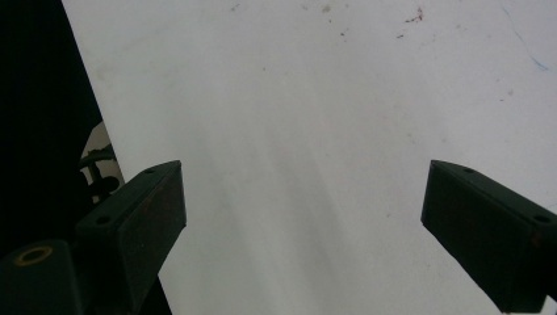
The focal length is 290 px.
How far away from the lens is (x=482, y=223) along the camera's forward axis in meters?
0.074

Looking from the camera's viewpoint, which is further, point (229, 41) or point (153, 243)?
point (229, 41)

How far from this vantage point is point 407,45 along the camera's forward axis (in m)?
0.205

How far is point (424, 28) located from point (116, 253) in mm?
232

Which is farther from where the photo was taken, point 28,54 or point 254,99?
point 28,54

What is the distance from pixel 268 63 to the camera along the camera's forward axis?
21.0 cm

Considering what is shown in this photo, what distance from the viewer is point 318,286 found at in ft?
0.647

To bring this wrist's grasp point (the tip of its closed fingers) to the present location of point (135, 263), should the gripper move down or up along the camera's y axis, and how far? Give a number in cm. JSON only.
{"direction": "down", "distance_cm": 1.9}

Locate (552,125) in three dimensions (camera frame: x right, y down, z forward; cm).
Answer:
(19.1, -2.2, 19.7)

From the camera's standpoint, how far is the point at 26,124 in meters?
0.317

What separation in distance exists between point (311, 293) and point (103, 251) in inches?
6.57

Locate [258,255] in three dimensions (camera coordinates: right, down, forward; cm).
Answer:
(-1.4, 6.9, 20.1)

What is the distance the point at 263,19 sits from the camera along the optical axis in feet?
0.698

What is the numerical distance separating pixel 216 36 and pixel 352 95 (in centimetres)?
11.1

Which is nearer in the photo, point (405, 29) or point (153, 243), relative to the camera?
point (153, 243)

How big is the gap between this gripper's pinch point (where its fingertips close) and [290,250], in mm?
105

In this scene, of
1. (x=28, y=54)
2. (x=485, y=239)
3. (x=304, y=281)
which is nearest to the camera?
(x=485, y=239)

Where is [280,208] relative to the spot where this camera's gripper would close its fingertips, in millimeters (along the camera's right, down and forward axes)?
(-7, 30, 90)

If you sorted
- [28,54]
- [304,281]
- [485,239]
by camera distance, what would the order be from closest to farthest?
[485,239], [304,281], [28,54]

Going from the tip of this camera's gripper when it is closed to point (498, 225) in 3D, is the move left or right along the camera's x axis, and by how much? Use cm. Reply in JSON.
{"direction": "right", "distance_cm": 4.5}

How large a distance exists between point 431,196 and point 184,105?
0.175 meters

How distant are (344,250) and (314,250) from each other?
0.021m

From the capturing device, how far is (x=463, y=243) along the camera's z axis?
82mm

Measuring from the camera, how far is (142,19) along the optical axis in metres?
0.218

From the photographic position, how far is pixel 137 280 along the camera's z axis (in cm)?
6.8

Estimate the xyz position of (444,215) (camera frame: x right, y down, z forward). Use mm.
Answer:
(53, 19, 90)

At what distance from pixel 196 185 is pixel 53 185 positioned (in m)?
0.246
